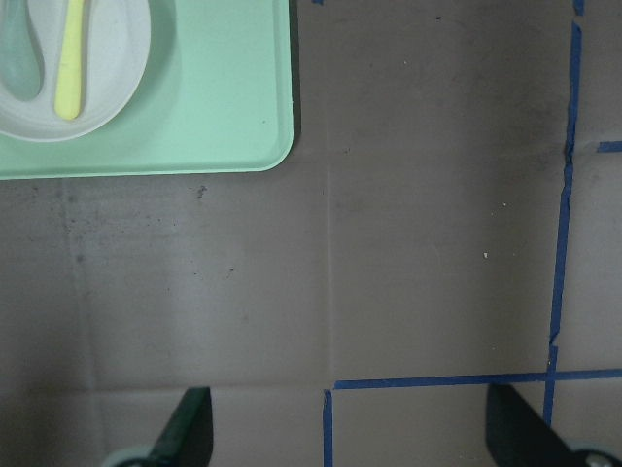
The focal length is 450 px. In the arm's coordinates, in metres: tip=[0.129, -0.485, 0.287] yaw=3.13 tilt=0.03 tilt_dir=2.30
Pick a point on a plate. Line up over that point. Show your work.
Plate: at (118, 28)
Where the gripper would land: (321, 255)
Gap right in the image ≈ -0.177 m
Gap up in the image ≈ 0.214 m
Image right, in the arm's axes = (cos(yaw), sin(yaw)) = (cos(3.13), sin(3.13)) = (-1.000, 0.012)
Image up, in the arm's axes = (-sin(yaw), cos(yaw)) = (-0.012, -1.000)
Move = gap right * image right + gap up * image up = -0.177 * (-1.000, 0.012) + 0.214 * (-0.012, -1.000) = (0.174, -0.216) m
Target = tip + move = (0.129, -0.485) + (0.174, -0.216) = (0.303, -0.701) m
Length of the move = sqrt(0.174^2 + (-0.216)^2) = 0.277 m
Lined up before moving (within 0.02 m)? 0.277 >= 0.02, so no
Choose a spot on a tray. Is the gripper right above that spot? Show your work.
Tray: at (208, 109)
Where the gripper would land: (321, 255)
Gap right in the image ≈ -0.102 m
Gap up in the image ≈ 0.143 m
Image right, in the arm's axes = (cos(yaw), sin(yaw)) = (cos(3.13), sin(3.13)) = (-1.000, 0.012)
Image up, in the arm's axes = (-sin(yaw), cos(yaw)) = (-0.012, -1.000)
Move = gap right * image right + gap up * image up = -0.102 * (-1.000, 0.012) + 0.143 * (-0.012, -1.000) = (0.100, -0.144) m
Target = tip + move = (0.129, -0.485) + (0.100, -0.144) = (0.229, -0.629) m
Length of the move = sqrt(0.100^2 + (-0.144)^2) = 0.175 m
Lined up (within 0.02 m)? 0.175 >= 0.02, so no
